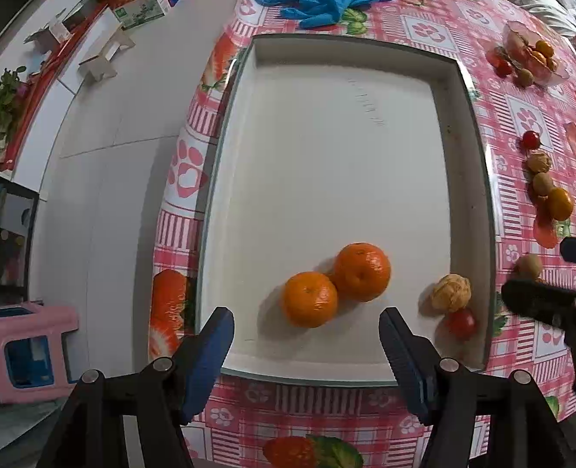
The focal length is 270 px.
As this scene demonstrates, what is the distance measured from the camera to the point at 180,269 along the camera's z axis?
0.631 feet

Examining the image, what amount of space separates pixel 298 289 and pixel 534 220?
0.824 feet

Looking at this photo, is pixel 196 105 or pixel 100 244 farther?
pixel 100 244

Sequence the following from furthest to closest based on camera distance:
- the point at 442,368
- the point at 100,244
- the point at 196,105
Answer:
1. the point at 100,244
2. the point at 196,105
3. the point at 442,368

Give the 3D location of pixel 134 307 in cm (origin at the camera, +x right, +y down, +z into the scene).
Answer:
(-52.1, 24.0, 76.7)

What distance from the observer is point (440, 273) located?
0.610 ft

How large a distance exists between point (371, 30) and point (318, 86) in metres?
0.132

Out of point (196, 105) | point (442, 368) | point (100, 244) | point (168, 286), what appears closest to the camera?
point (442, 368)

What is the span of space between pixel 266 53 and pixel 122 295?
2.851 feet

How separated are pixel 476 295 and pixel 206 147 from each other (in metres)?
0.255

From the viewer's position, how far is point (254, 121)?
8.84 inches

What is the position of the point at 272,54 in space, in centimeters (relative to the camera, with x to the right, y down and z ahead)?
(-1.9, -18.4, 22.9)

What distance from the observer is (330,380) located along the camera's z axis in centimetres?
15.3

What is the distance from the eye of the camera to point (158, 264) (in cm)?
17.6

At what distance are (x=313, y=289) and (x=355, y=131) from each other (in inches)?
5.50

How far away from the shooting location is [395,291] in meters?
0.187

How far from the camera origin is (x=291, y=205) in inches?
8.13

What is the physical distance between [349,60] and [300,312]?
0.793ft

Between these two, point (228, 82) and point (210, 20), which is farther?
point (210, 20)

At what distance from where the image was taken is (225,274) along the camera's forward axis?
200mm

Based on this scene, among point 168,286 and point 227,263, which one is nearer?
point 168,286

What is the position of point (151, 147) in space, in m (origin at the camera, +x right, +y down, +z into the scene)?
(-0.530, -0.333, 0.893)

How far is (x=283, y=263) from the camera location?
0.199m
